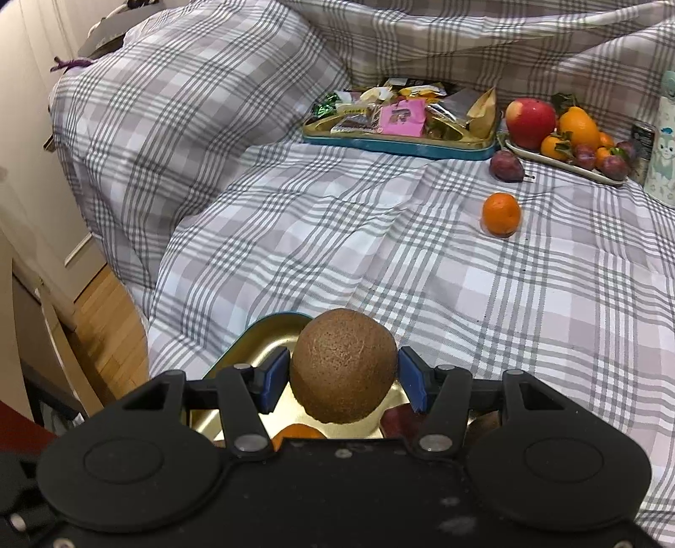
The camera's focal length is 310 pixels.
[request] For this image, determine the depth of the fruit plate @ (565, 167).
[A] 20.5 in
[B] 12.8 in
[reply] [B] 12.8 in
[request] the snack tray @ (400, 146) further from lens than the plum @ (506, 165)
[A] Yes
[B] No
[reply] [A] Yes
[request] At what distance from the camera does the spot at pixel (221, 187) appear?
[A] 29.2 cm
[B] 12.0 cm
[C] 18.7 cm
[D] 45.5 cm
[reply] [D] 45.5 cm
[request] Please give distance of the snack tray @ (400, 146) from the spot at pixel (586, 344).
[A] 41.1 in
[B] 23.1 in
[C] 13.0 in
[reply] [C] 13.0 in
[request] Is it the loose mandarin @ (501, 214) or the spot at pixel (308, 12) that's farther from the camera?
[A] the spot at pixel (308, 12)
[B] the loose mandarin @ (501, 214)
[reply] [A] the spot at pixel (308, 12)
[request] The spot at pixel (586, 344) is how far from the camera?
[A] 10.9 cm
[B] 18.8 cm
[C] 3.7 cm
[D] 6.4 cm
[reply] [B] 18.8 cm
